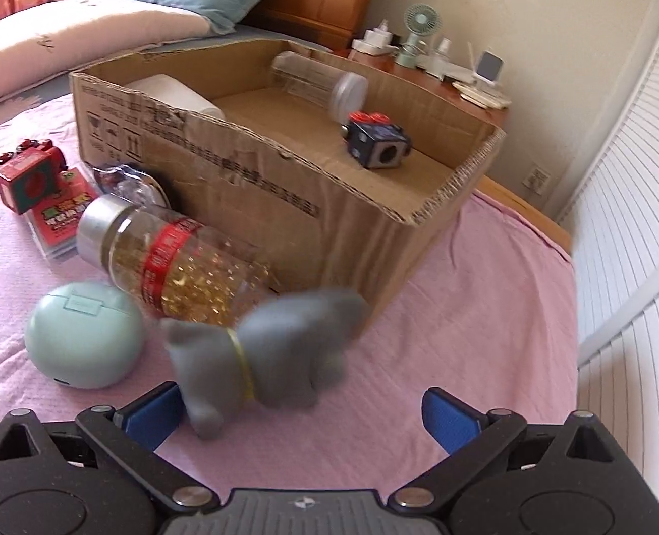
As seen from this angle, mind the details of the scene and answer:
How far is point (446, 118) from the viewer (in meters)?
0.323

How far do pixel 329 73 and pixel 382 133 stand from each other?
0.103 m

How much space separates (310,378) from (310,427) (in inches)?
1.71

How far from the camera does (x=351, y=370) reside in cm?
17.4

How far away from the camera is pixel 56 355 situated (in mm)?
121

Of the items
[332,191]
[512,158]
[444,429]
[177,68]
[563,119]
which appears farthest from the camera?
[512,158]

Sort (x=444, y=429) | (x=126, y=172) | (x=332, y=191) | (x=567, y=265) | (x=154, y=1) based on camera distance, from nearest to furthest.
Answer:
(x=444, y=429), (x=332, y=191), (x=126, y=172), (x=567, y=265), (x=154, y=1)

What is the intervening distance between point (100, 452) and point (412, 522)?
0.065 metres

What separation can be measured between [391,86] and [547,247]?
0.695ft

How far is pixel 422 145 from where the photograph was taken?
0.349m

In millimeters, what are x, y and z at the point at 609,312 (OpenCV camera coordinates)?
(505, 66, 534)

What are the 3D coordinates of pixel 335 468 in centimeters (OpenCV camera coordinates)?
(0.4, 8.2, 13.9)

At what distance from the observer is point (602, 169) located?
0.870m

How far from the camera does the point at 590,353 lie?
0.474m

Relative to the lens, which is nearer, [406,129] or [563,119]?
[406,129]

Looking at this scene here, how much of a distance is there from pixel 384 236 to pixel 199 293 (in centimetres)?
7.6

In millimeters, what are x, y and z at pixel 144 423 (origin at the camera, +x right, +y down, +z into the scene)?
(-53, 44, 92)

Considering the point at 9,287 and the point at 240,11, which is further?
the point at 240,11

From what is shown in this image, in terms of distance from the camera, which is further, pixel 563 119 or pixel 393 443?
pixel 563 119

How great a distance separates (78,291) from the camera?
14.1cm

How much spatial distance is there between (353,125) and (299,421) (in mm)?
230

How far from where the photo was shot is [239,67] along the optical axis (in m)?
0.331

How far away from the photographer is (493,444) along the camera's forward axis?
71 mm
